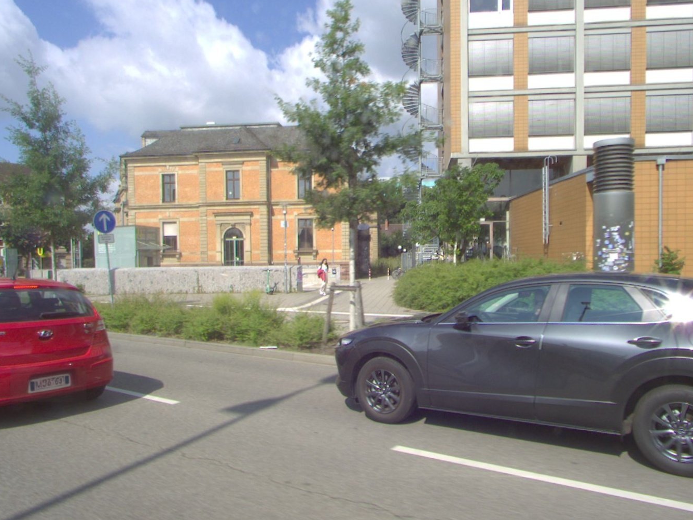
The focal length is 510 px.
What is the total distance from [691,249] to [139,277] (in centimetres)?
2558

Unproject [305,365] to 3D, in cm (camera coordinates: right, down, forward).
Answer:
(-69, 169, 853)

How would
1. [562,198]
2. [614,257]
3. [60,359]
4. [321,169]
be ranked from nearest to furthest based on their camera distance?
[60,359]
[321,169]
[614,257]
[562,198]

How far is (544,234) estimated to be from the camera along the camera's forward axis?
25.3 meters

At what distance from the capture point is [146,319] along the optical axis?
12.4 m

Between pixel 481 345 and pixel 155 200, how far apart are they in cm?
4601

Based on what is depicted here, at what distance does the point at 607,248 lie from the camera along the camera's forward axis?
12.2m

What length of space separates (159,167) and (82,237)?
103 feet

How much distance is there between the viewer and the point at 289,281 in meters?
25.4

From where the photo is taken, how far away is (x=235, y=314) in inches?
424

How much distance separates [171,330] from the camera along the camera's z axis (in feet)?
39.0

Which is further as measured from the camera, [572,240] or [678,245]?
[572,240]

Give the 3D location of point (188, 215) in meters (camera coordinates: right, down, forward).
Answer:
(-14.06, -3.77, 46.02)

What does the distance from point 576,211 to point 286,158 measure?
17.1 metres

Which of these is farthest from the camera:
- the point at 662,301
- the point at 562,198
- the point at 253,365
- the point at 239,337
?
the point at 562,198

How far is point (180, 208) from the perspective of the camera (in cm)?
4608

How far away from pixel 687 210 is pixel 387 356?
693 inches

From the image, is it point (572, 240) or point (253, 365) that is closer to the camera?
point (253, 365)

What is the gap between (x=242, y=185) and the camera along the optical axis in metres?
44.5

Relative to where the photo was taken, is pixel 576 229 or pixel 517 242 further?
pixel 517 242

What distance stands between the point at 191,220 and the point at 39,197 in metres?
30.7

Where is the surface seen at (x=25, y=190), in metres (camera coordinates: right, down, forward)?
(-9.84, -2.03, 16.14)

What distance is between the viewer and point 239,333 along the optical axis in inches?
424
